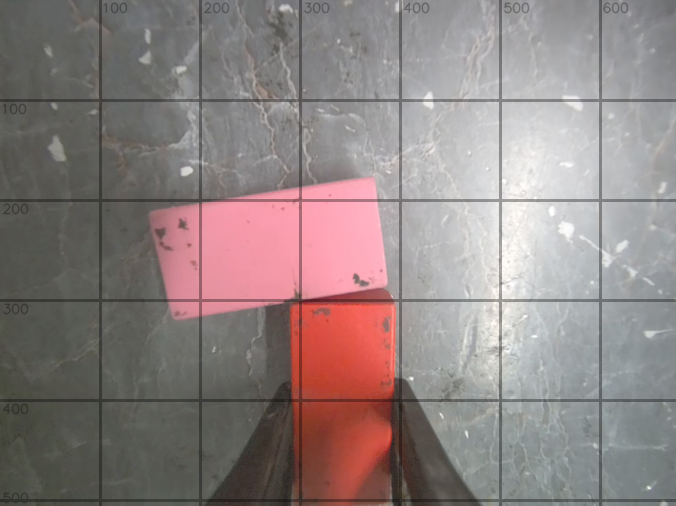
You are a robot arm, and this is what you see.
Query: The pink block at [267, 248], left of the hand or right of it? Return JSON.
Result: {"estimate": "left"}
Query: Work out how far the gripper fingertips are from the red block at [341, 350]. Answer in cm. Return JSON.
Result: {"estimate_cm": 3.3}
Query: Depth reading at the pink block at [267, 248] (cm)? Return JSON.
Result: {"estimate_cm": 7.2}
